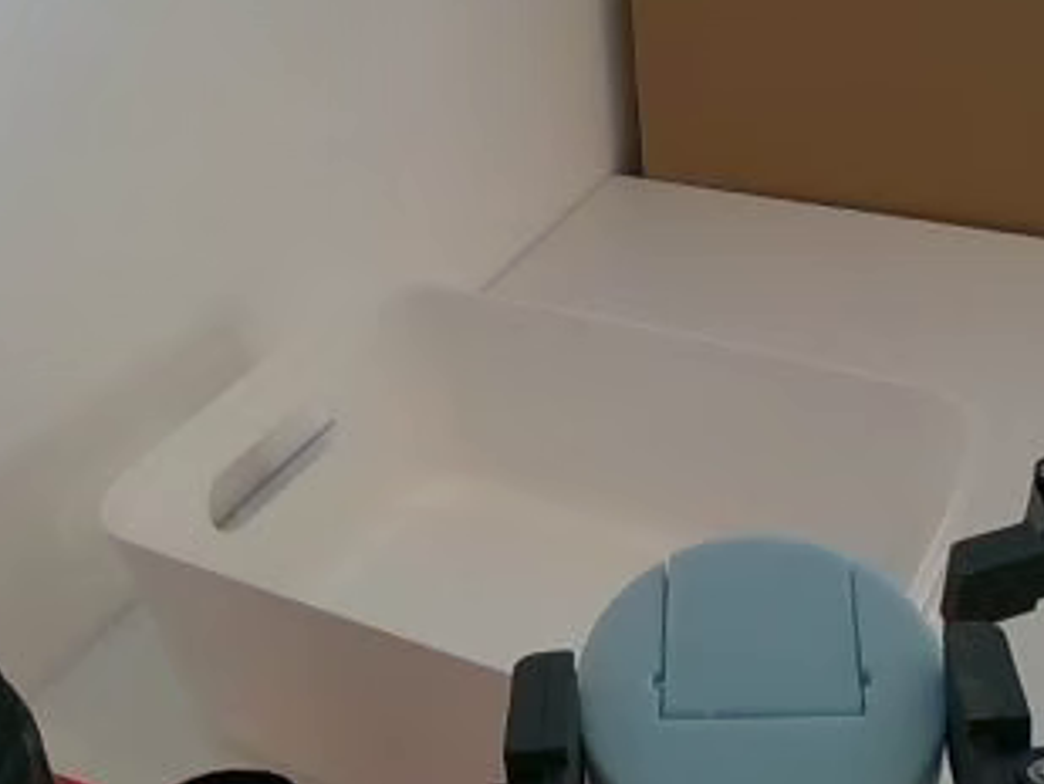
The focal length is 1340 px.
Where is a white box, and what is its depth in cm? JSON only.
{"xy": [400, 511], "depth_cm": 64.5}
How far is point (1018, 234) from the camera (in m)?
0.86
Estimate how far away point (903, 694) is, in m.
0.17
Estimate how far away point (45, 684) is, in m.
0.57
